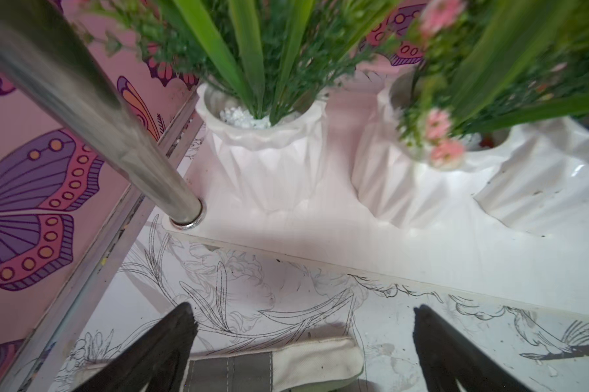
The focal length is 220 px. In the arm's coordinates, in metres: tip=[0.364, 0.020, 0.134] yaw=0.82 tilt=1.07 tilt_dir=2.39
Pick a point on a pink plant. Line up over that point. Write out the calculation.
Pink plant: at (441, 14)
Going straight down, the gripper lands at: (304, 334)
Offset right in the picture ≈ 0.044 m
Offset up in the picture ≈ 0.074 m
Picture right, in the arm's axes = (cos(yaw), sin(yaw)) = (cos(0.82), sin(0.82)) = (0.682, 0.731)
Picture up, in the arm's axes = (-sin(yaw), cos(yaw)) = (-0.731, 0.682)
Move = offset right × picture right + offset up × picture up = 0.044 × (0.682, 0.731) + 0.074 × (-0.731, 0.682) = (-0.024, 0.083) m
New position = tip + move = (0.364, 0.020) + (-0.024, 0.083) = (0.340, 0.103) m
Length of the move = √((-0.024)² + 0.083²) = 0.086 m
Lined up already (within 0.02 m)? 0.086 ≥ 0.02, so no
